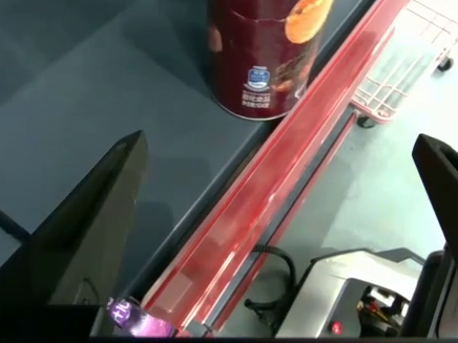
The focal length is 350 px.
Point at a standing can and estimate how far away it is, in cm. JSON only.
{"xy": [262, 38], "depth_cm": 16.5}
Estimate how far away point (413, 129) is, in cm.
137.8
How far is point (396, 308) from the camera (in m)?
0.951
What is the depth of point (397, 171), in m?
1.292
